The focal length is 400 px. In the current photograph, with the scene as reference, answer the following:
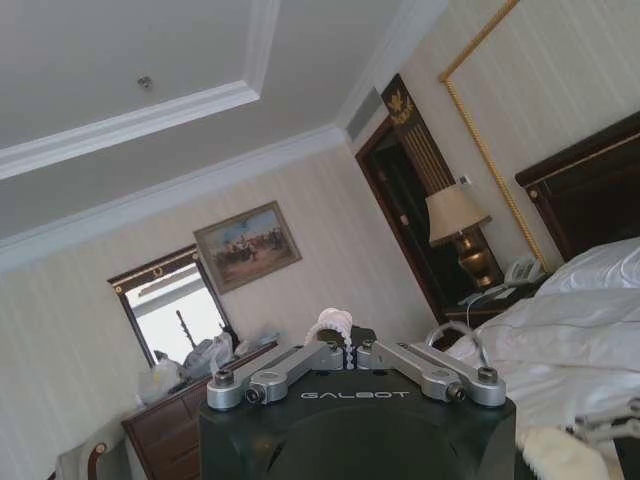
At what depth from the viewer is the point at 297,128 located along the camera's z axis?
12.457 feet

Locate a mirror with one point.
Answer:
(173, 308)

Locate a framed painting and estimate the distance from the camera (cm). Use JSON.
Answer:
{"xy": [248, 246], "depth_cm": 361.6}

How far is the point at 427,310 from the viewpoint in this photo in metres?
3.977

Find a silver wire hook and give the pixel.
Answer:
(462,339)

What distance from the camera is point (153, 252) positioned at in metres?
3.405

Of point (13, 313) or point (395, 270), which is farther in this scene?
point (395, 270)

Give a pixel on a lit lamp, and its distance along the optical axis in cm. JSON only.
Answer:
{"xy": [458, 215], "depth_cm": 257.0}

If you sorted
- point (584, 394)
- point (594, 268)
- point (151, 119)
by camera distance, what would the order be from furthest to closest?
point (151, 119), point (594, 268), point (584, 394)

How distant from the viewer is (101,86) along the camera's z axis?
2.173 metres

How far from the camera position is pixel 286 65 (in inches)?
104.26

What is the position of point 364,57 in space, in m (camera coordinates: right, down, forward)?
(0.333, -1.468, 3.065)

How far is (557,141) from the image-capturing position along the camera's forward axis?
208.0cm

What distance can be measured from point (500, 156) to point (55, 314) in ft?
11.435

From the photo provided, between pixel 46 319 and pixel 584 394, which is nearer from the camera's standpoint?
pixel 584 394

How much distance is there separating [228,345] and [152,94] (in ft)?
6.044

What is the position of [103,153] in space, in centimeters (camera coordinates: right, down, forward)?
(-144.2, -60.7, 258.7)

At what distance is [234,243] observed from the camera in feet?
11.772

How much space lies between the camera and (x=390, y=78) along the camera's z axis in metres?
3.066

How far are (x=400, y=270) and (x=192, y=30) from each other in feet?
9.147

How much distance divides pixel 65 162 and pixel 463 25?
2573 millimetres

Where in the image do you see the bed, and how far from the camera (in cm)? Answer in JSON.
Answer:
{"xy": [560, 331], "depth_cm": 128.2}
